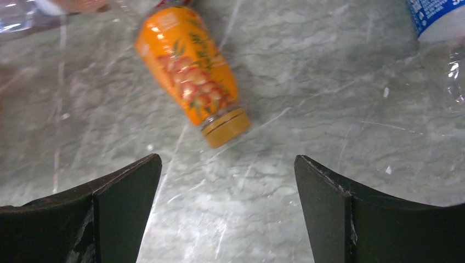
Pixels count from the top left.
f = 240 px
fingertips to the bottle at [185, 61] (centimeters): 8.0
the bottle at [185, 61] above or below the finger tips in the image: above
